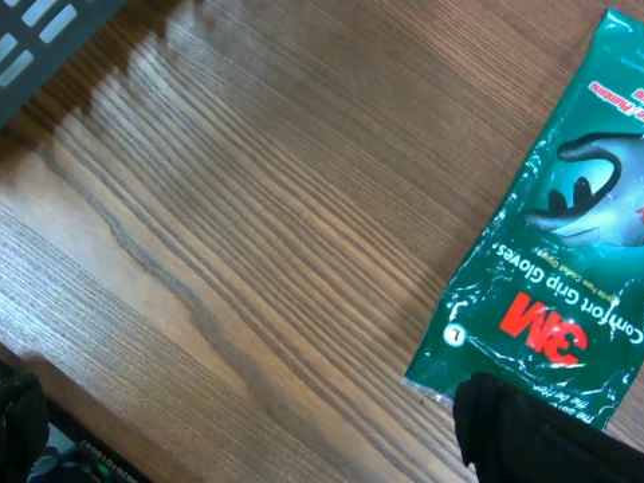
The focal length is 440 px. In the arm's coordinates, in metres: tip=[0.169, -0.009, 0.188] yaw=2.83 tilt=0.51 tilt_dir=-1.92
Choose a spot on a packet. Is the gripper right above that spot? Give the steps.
Packet: at (553, 306)
Where the gripper would land: (250, 307)
Gap right in the picture ≈ 0.200 m
Gap up in the picture ≈ 0.002 m
Picture right, in the arm's axes = (cos(yaw), sin(yaw)) = (cos(2.83), sin(2.83)) = (-0.952, 0.307)
Picture up, in the arm's axes = (-sin(yaw), cos(yaw)) = (-0.307, -0.952)
Move = gap right * picture right + gap up * picture up = 0.200 * (-0.952, 0.307) + 0.002 * (-0.307, -0.952) = (-0.191, 0.059) m
Target = tip + move = (0.169, -0.009) + (-0.191, 0.059) = (-0.022, 0.050) m
Distance to move = sqrt((-0.191)^2 + 0.059^2) = 0.200 m
Lined up (within 0.02 m)? 0.200 >= 0.02, so no
